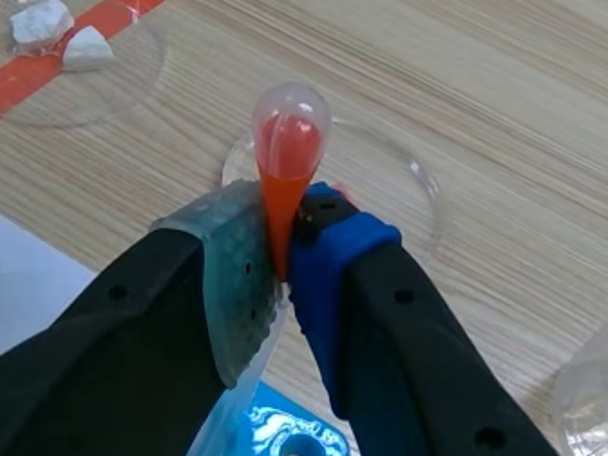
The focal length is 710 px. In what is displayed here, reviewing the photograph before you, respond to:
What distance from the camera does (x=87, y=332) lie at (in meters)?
0.080

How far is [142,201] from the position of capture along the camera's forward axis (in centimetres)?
27.8

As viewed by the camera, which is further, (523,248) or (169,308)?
(523,248)

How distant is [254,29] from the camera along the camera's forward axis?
0.352 metres

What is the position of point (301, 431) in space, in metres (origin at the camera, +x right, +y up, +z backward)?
(0.000, -0.045, -0.159)

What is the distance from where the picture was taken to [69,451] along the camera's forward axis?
7.3 centimetres

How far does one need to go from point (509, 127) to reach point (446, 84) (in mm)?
39

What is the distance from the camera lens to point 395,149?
0.319m

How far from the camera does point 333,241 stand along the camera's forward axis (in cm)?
10.3

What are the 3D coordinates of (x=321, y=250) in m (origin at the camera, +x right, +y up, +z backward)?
(0.003, -0.003, -0.105)

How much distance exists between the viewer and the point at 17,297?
244 millimetres

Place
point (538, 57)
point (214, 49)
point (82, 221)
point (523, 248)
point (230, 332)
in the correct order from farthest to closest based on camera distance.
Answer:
point (538, 57)
point (214, 49)
point (523, 248)
point (82, 221)
point (230, 332)

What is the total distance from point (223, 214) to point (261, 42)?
0.835 feet

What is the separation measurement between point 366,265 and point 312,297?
1.7 centimetres

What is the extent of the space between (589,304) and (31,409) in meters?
0.263

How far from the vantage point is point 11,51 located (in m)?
0.311

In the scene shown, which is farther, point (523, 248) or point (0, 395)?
point (523, 248)

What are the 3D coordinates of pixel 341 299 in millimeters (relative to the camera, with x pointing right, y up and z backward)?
(5, -10, -102)

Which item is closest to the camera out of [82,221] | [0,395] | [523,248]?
[0,395]

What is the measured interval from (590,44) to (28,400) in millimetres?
405

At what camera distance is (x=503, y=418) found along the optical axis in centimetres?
6.8

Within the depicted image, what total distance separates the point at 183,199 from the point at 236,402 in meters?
0.142

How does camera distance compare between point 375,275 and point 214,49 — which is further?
point 214,49
